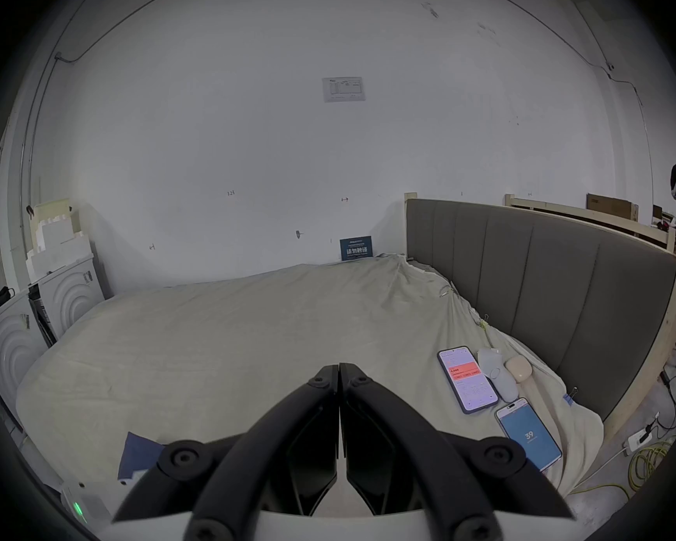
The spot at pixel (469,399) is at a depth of 312 mm.
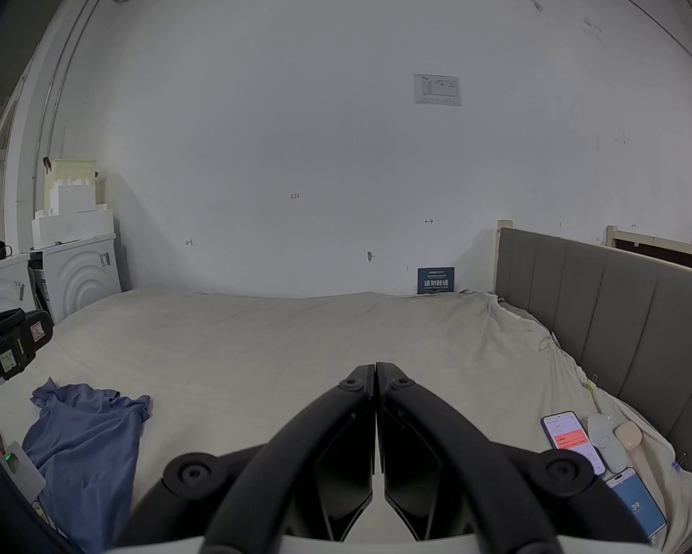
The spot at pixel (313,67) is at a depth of 966 mm.
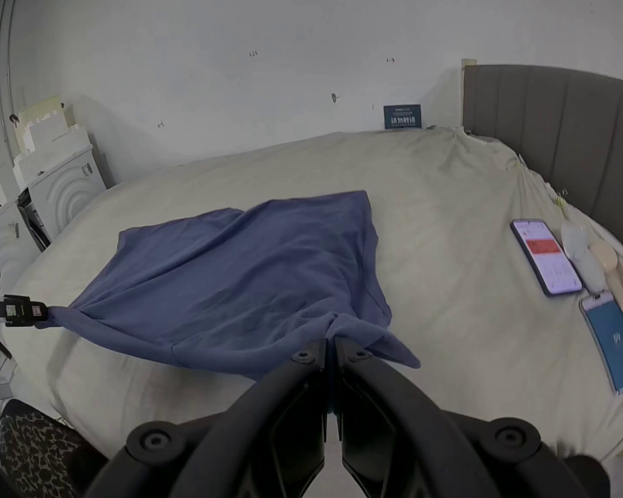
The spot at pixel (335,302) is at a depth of 270 mm.
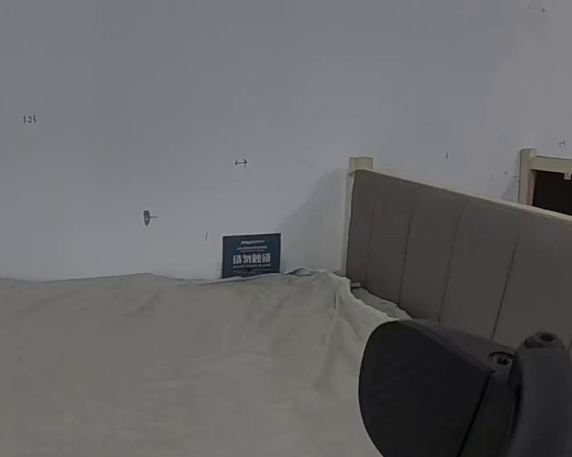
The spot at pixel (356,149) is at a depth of 1296 mm.
